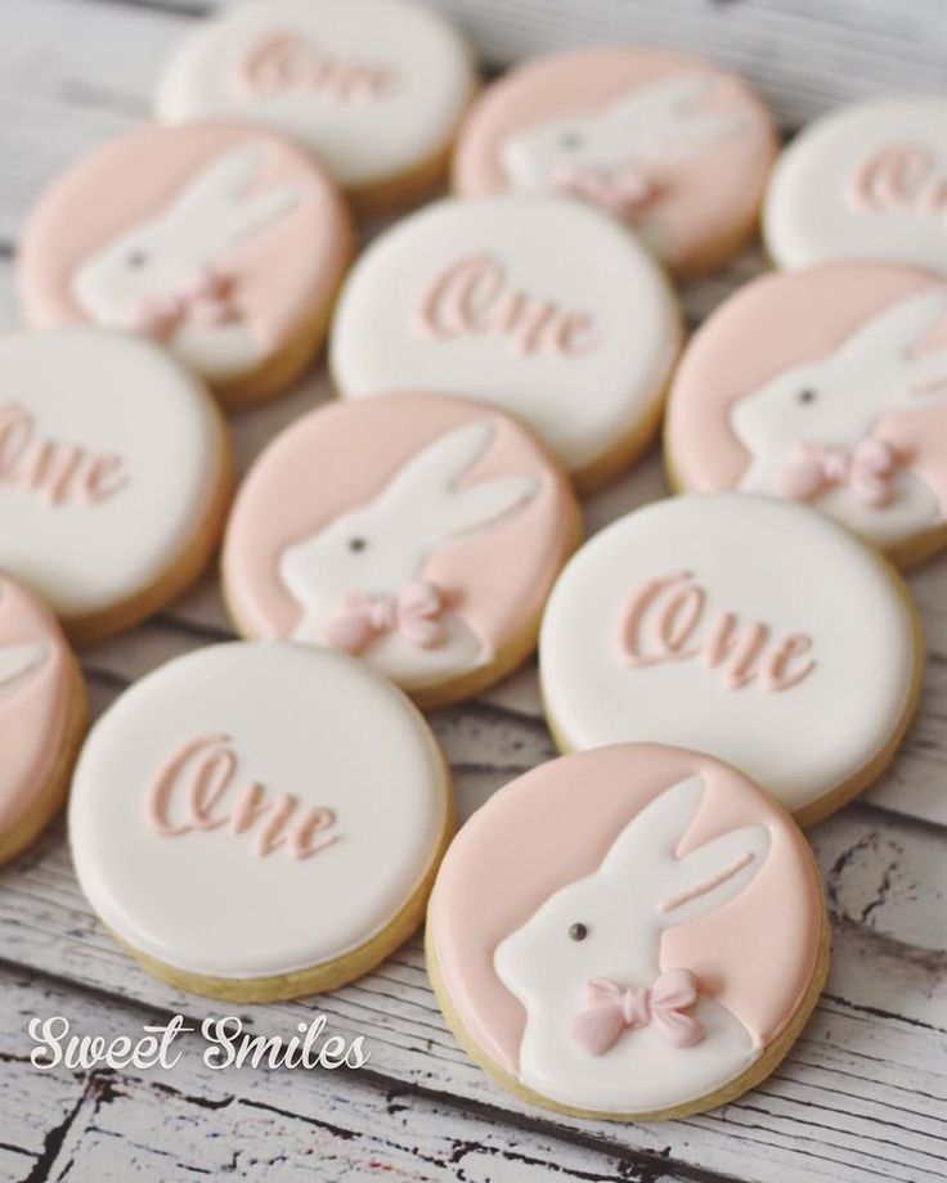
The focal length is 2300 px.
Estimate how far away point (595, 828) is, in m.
0.43
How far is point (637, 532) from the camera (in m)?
0.47
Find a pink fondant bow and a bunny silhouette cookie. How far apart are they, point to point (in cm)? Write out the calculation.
Pink fondant bow: at (638, 1011), depth ≈ 40.9 cm
Bunny silhouette cookie: at (628, 932), depth ≈ 41.9 cm
Offset across the image ≈ 1.3 cm
Depth offset = 41.9 - 40.9 = 1.0 cm
Straight-line distance = √(offset across the image² + depth offset²) = √(1.3² + 1.0²) = 1.6 cm
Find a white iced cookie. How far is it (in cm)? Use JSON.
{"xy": [260, 819], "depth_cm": 43.8}
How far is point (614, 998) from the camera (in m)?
0.41
